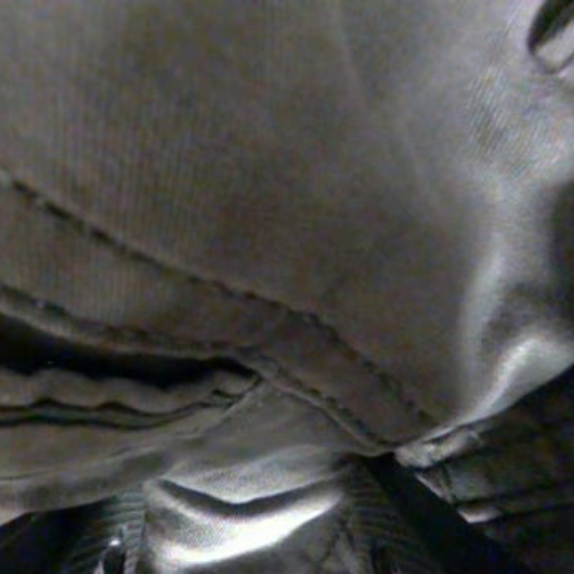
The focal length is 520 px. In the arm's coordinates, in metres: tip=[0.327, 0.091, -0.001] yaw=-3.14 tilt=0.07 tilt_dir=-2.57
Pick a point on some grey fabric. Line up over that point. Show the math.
Grey fabric: pixel (185, 246)
Where the gripper would land: (246, 475)
Offset right in the picture ≈ -0.009 m
Offset up in the picture ≈ 0.048 m
Picture right, in the arm's axes = (cos(yaw), sin(yaw)) = (cos(-3.14), sin(-3.14)) = (-1.000, -0.002)
Picture up, in the arm's axes = (-sin(yaw), cos(yaw)) = (0.002, -1.000)
Move = offset right × picture right + offset up × picture up = -0.009 × (-1.000, -0.002) + 0.048 × (0.002, -1.000) = (0.009, -0.048) m
Target = tip + move = (0.327, 0.091) + (0.009, -0.048) = (0.336, 0.043) m
Distance to move = √(0.009² + (-0.048)²) = 0.049 m
Lined up before the move (within 0.02 m)? 0.049 ≥ 0.02, so no
